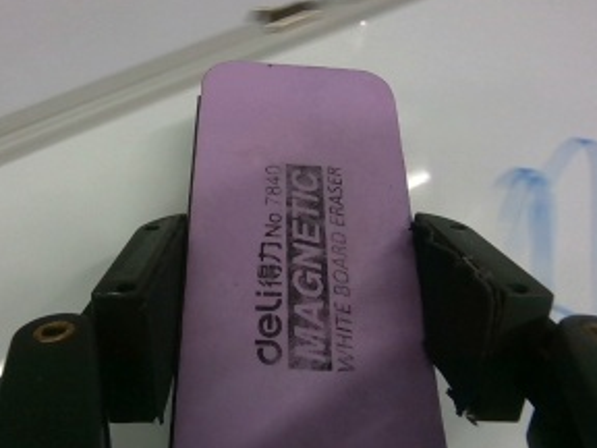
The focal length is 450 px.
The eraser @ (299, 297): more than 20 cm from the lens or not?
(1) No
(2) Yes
(1)
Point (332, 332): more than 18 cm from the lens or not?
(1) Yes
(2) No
(2)
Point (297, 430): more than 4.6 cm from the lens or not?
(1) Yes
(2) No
(1)
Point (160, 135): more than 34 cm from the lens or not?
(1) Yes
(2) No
(2)
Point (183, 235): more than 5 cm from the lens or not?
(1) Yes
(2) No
(1)
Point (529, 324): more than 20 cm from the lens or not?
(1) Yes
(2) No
(2)
